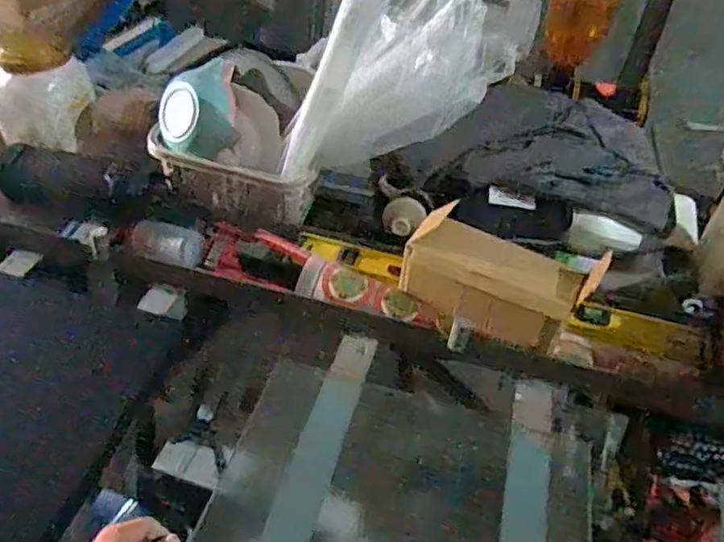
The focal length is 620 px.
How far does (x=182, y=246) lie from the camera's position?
3.046 feet

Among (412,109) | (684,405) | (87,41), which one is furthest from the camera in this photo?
(87,41)

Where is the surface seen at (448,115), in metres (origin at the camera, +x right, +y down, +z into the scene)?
(0.128, -0.231, 0.918)

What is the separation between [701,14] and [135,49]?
156.6 cm

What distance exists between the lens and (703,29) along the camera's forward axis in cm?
180.7

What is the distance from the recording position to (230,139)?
94.9 centimetres

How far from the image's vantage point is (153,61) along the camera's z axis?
1.496 metres

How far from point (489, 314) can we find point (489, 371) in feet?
0.250

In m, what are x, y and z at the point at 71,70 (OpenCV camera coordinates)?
(-0.488, -0.338, 1.013)

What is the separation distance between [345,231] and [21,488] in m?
0.563

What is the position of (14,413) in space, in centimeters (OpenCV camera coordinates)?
(-41.9, 17.3, 72.6)

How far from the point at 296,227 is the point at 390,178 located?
165 millimetres

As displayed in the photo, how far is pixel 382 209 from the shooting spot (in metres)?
0.973

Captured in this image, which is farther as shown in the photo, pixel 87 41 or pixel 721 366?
pixel 87 41

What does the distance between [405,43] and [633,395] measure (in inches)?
21.20

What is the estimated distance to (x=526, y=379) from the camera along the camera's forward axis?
81.2 centimetres

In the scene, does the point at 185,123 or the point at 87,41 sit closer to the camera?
the point at 185,123

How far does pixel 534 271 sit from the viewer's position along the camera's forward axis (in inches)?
32.12

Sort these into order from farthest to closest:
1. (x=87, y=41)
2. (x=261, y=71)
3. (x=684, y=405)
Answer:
(x=87, y=41)
(x=261, y=71)
(x=684, y=405)

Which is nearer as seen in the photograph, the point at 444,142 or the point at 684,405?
the point at 684,405

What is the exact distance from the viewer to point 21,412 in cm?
73.2

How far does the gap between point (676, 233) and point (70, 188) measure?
3.408 feet

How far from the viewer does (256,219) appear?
0.969 m
